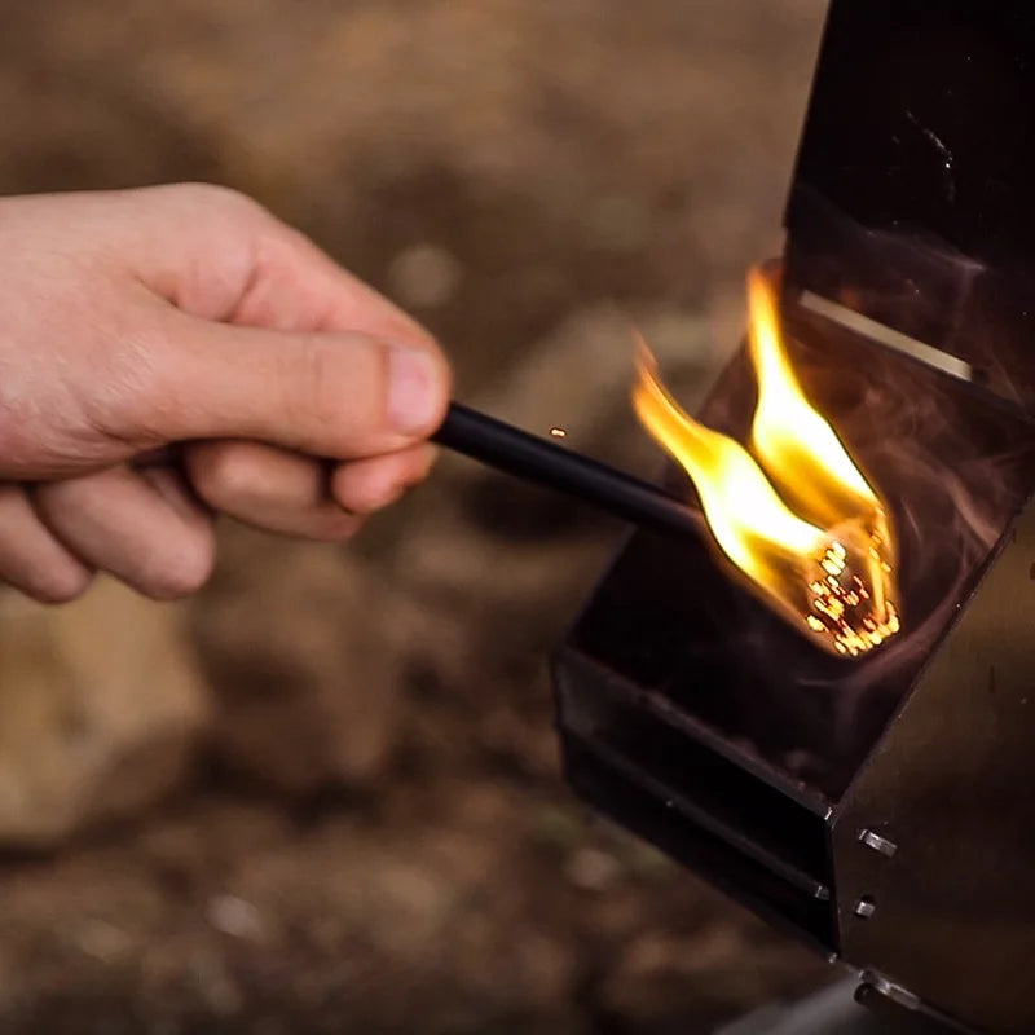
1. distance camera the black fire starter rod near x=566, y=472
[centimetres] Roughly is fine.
~45 cm
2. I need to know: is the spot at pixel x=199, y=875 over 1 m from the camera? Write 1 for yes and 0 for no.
0
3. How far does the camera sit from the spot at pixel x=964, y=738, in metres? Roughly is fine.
~0.43 m
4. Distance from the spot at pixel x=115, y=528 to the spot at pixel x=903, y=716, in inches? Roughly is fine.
~8 in
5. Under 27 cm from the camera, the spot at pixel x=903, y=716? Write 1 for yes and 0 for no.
0
